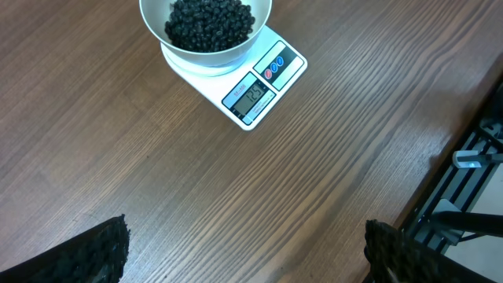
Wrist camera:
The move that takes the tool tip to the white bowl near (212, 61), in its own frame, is 0.052 m left, 0.020 m up and 0.272 m forward.
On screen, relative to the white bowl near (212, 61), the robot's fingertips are lower.
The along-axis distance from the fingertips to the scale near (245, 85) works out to 0.313 m.
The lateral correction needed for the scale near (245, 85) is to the left.
